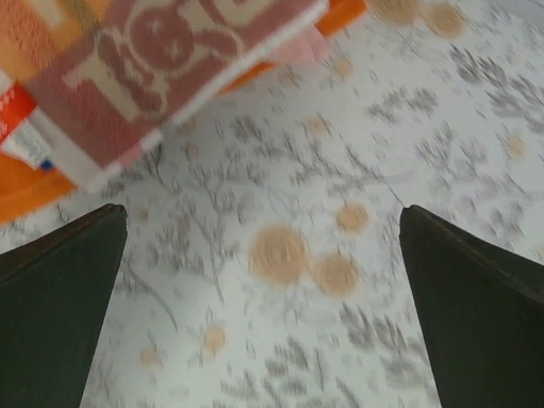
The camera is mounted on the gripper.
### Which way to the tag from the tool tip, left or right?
Should be left.

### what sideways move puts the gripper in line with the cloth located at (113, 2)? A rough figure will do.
Just about 0.08 m left.

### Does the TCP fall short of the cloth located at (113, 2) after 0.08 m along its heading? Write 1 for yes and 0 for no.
1

